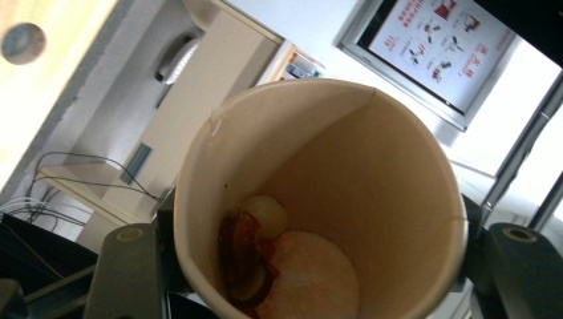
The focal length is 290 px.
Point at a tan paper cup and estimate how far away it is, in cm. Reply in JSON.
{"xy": [315, 142], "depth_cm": 12.7}
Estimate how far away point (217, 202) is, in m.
0.099
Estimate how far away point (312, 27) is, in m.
1.406
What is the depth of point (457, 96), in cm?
141.6
